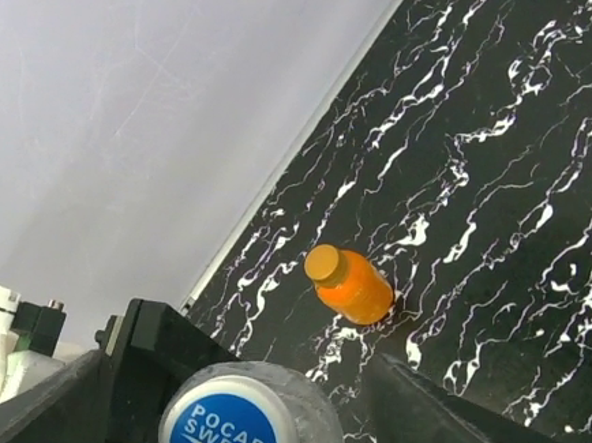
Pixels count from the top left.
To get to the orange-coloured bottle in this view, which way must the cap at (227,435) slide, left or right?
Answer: Right
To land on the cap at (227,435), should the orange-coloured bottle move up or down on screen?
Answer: Down
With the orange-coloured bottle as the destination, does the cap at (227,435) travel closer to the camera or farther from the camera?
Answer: Farther
